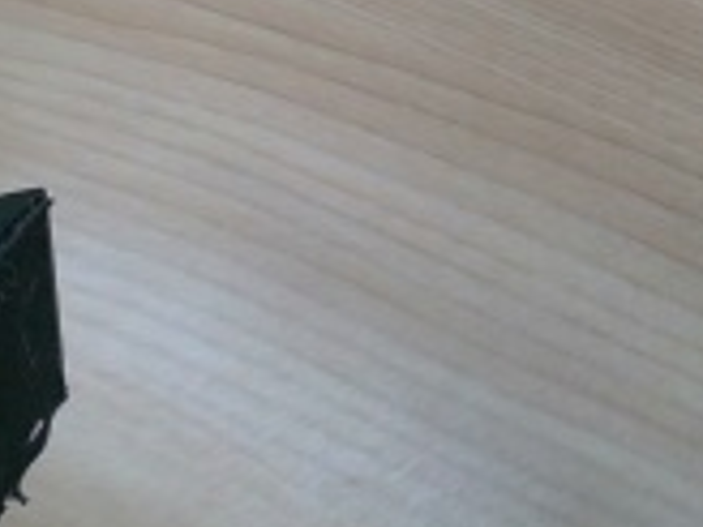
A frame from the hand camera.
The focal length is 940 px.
Which has the lower depth value, the spot at pixel (533, 379) or the spot at pixel (92, 19)?

spot at pixel (533, 379)

Camera distance of the spot at pixel (225, 147) in millimeters?

179

Quick check: how far is the spot at pixel (512, 139) from the spot at pixel (345, 370) in millimeters?

56

